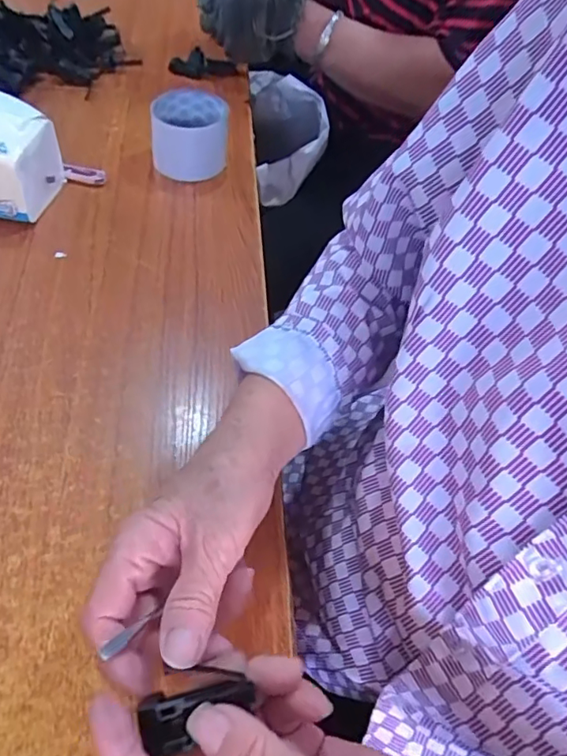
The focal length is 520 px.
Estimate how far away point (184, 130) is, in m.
0.560
